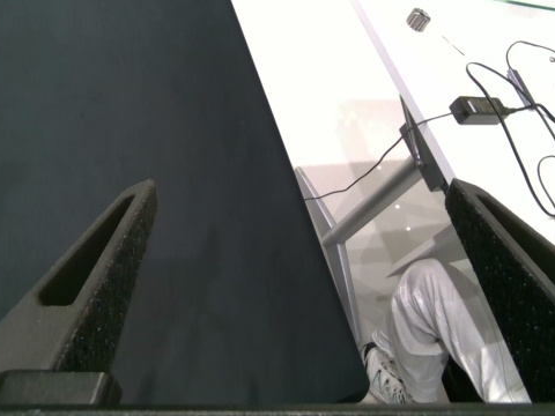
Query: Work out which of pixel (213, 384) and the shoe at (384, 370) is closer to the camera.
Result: pixel (213, 384)
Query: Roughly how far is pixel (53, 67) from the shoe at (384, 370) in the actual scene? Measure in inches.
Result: 42.9
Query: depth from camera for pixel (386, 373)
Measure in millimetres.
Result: 1091
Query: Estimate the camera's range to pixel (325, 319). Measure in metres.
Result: 0.450
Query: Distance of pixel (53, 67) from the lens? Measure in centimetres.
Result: 48.5
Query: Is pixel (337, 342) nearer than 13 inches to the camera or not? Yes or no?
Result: no
